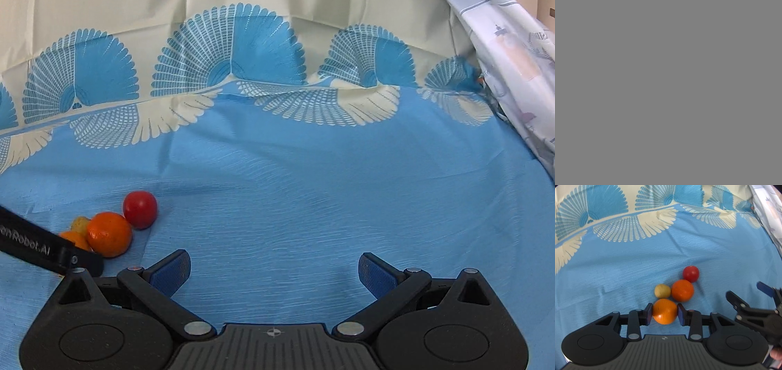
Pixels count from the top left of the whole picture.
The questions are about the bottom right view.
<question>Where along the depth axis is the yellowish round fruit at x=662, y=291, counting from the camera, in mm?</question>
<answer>The yellowish round fruit at x=662, y=291 sits about 160 millimeters away.</answer>
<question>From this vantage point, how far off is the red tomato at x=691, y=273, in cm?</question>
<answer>Maybe 17.0 centimeters.</answer>
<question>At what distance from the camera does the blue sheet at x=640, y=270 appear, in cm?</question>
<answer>It's about 18.5 centimeters away.</answer>
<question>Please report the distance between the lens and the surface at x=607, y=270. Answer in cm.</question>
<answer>I'd estimate 18.0 centimeters.</answer>
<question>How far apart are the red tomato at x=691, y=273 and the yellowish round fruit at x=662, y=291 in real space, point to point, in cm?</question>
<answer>Looks like 5.5 centimeters.</answer>
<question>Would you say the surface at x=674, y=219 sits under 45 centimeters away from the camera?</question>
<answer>Yep.</answer>
